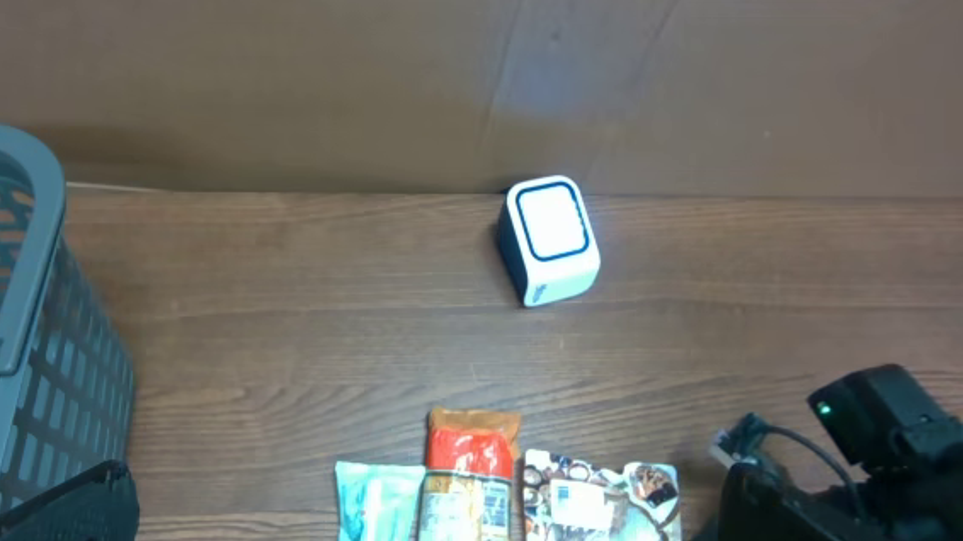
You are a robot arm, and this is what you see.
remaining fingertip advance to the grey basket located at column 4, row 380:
0.177 m
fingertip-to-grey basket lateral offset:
0.228 m to the left
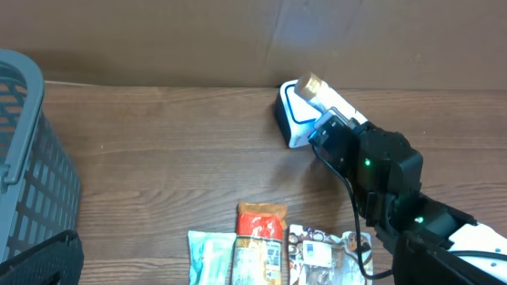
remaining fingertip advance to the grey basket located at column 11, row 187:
0.177 m
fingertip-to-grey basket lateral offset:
0.228 m to the left
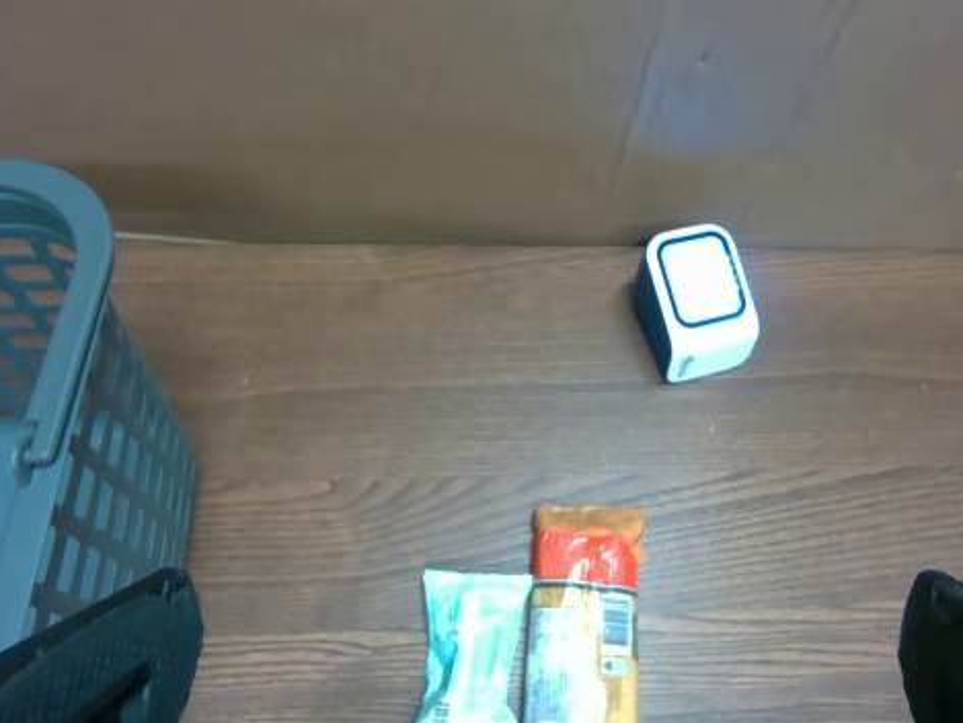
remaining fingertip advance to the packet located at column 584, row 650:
0.287 m
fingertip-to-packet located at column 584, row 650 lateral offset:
0.029 m to the right
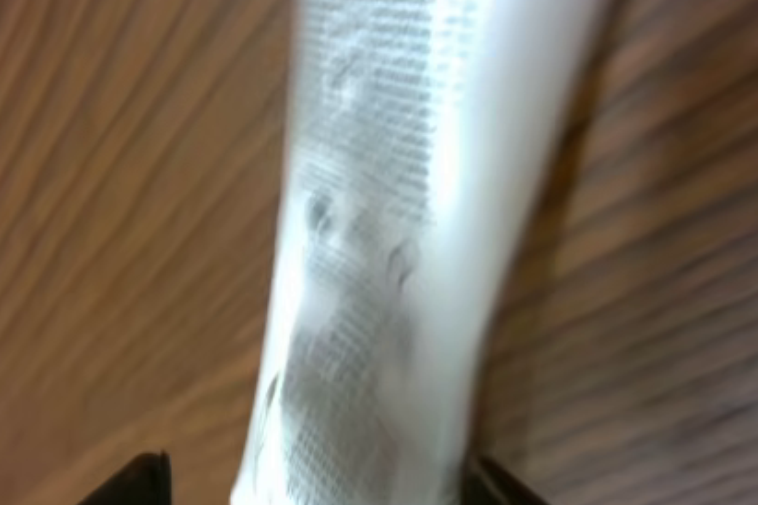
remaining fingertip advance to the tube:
0.052 m
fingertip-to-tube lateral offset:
0.026 m to the right
